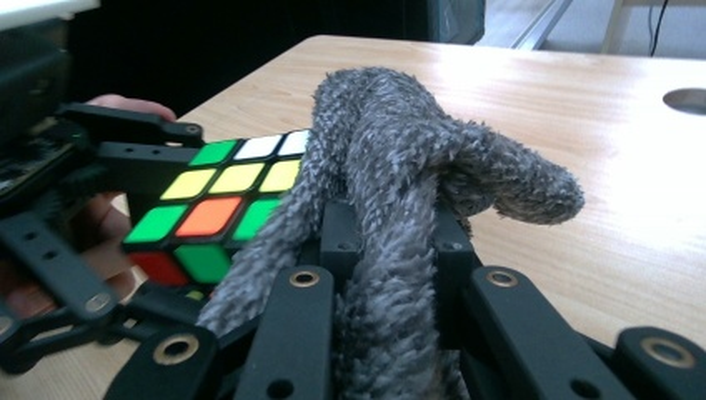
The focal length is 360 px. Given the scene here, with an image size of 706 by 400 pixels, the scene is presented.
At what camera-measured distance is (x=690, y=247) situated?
0.226 metres

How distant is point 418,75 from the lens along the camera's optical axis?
46.5 cm

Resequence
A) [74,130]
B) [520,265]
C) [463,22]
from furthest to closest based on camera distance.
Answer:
1. [463,22]
2. [520,265]
3. [74,130]

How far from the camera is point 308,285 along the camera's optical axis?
0.222 ft

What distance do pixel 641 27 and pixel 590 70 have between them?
1.232 meters

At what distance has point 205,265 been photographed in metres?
0.104

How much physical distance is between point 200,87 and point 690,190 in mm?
1086

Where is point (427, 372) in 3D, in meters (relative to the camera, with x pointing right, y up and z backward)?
(0.014, -0.032, -0.067)

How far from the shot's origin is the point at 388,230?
2.99 inches

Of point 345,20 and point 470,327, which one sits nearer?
point 470,327

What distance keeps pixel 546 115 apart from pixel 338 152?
32.9 centimetres

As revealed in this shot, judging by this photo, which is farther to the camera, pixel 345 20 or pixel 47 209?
pixel 345 20

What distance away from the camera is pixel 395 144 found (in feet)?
0.281

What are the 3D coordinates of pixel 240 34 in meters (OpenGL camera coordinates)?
(-0.343, 0.518, -1.116)

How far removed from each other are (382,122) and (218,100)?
50.1 centimetres

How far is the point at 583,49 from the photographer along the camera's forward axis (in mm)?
1451

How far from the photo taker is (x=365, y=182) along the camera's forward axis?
0.086 meters
